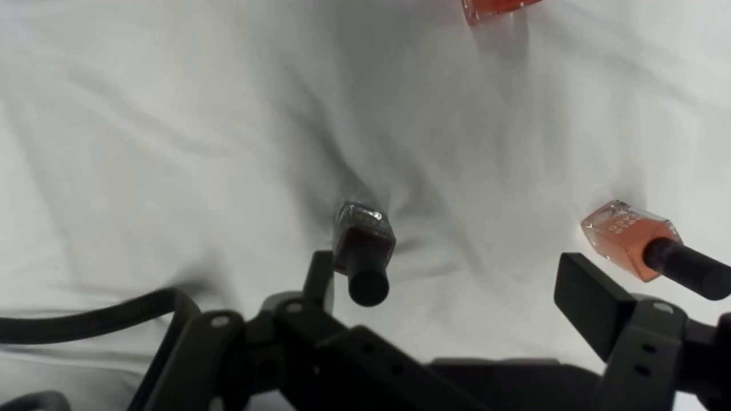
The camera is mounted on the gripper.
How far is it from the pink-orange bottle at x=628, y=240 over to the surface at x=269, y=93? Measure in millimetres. 206 millimetres
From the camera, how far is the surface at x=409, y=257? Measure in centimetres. 25.6 centimetres
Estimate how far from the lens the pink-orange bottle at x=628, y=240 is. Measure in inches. 8.8 inches
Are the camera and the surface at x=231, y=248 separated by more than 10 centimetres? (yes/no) Yes
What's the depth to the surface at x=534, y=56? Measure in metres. 0.228 metres
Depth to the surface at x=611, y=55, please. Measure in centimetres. 23.0 centimetres
